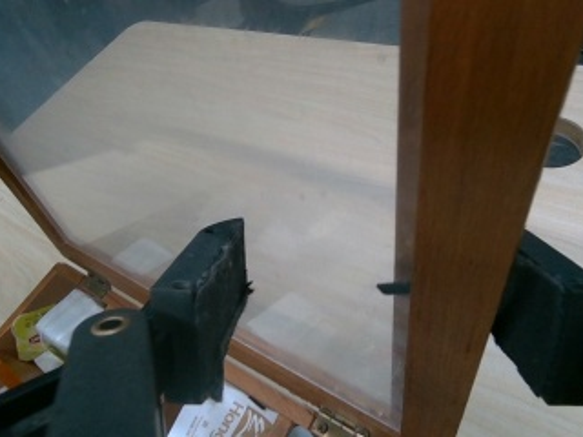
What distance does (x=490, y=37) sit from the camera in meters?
0.04

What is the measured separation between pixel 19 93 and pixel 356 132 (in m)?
0.16

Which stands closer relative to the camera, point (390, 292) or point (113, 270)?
point (390, 292)

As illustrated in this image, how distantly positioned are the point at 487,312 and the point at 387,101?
0.04 metres

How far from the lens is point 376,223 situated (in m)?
0.07

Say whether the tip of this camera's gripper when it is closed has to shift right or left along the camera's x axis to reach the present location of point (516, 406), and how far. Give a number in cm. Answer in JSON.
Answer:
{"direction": "right", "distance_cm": 9.6}

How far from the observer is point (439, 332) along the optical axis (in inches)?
2.92

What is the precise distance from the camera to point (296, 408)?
175 mm

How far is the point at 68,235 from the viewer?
0.25 m

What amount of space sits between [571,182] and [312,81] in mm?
255

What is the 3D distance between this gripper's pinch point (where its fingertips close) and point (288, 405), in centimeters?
10.2

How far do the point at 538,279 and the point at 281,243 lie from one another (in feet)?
0.18

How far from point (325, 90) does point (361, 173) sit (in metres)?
0.01

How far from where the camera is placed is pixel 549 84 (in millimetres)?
41

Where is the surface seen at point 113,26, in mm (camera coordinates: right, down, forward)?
(-37, -41, 86)

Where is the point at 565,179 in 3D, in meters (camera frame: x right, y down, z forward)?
(0.181, -0.026, 0.246)

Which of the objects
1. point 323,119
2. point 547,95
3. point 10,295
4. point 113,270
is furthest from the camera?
point 10,295

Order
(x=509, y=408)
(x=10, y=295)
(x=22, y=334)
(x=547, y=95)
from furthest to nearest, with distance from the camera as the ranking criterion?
1. (x=10, y=295)
2. (x=22, y=334)
3. (x=509, y=408)
4. (x=547, y=95)

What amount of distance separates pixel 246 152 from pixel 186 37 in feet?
0.08

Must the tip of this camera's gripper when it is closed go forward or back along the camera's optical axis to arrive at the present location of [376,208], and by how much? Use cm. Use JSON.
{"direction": "back", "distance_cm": 4.3}

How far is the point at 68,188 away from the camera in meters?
0.20

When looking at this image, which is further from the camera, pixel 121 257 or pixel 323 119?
pixel 121 257

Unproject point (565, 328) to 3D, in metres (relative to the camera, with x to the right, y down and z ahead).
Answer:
(0.047, 0.019, 0.063)

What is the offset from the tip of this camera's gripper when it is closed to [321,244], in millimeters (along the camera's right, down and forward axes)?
(-11, -1, -25)

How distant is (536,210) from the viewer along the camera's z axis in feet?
0.79

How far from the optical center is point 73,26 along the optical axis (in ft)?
0.31

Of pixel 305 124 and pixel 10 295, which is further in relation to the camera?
pixel 10 295
